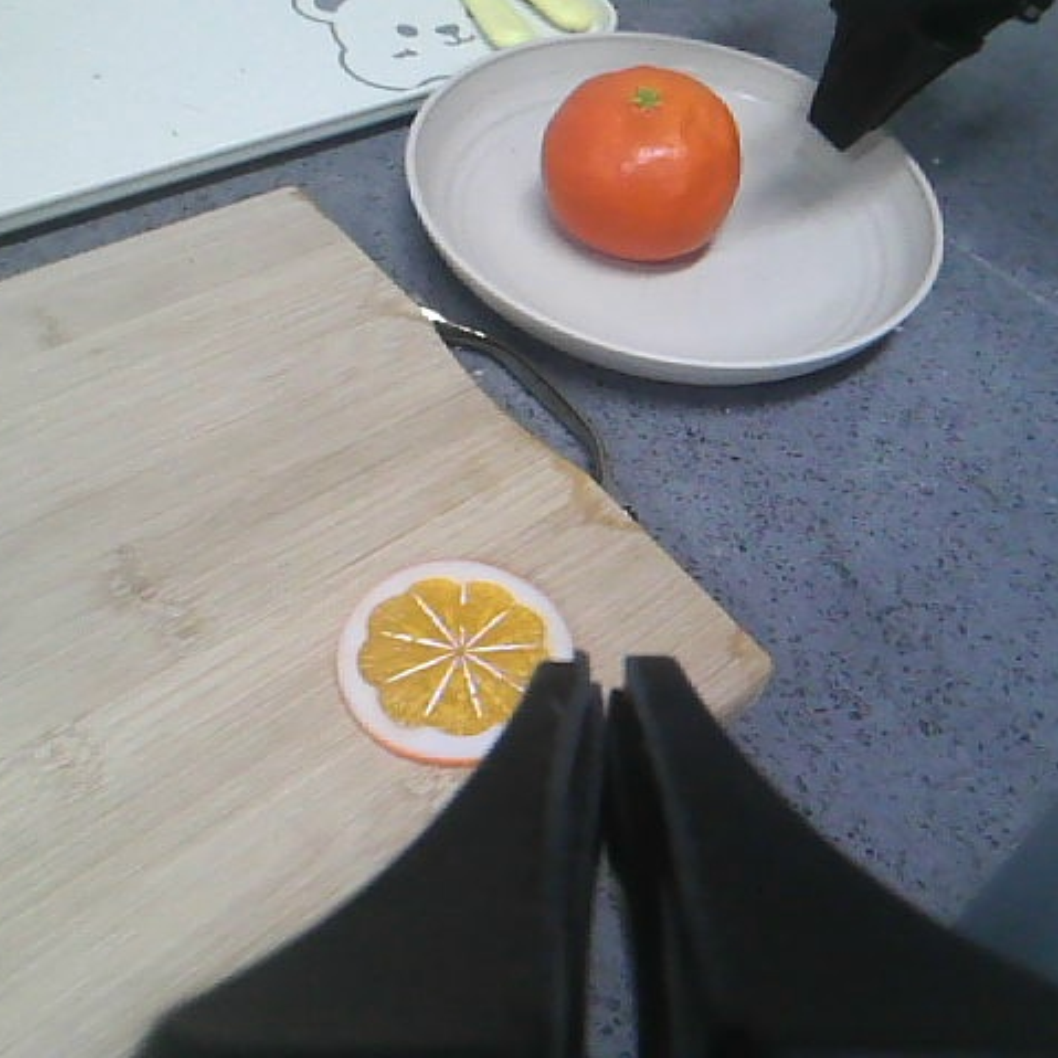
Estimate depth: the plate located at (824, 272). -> 41.8 cm from the camera.
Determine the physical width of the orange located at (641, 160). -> My estimate is 7.0 cm.
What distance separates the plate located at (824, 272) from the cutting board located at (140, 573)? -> I'd say 26.8 cm.
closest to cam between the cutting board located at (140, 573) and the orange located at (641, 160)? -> The cutting board is in front.
